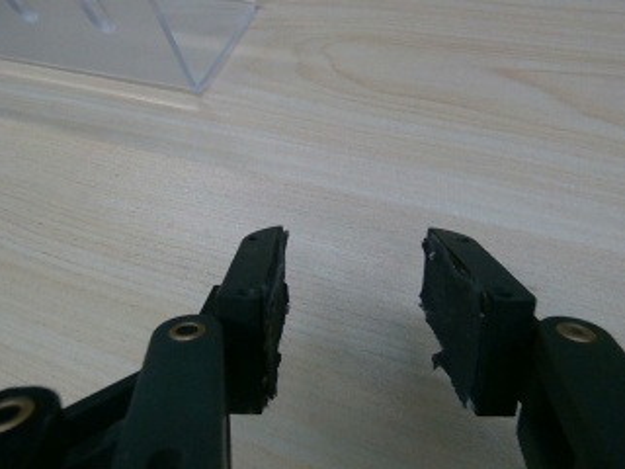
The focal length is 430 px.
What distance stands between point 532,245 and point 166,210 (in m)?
0.129

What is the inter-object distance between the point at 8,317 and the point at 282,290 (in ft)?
0.377

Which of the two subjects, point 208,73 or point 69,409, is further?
point 208,73

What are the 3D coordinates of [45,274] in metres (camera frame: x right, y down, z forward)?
(-0.096, 0.014, 0.153)

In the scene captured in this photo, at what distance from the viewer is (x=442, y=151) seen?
0.158m

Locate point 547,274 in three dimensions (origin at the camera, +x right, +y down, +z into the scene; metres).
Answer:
(0.074, 0.013, 0.131)

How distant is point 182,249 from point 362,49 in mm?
117

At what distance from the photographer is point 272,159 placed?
16.6cm

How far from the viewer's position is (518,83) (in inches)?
6.67

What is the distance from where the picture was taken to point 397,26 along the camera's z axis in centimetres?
19.3

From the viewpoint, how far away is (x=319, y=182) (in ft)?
0.519

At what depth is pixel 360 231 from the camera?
0.480 ft

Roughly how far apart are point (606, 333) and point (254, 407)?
6.0 centimetres

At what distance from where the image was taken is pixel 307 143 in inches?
6.59

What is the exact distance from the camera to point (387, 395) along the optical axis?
12.0 cm

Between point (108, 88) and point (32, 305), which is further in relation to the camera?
point (108, 88)

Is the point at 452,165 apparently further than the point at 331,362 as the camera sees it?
Yes
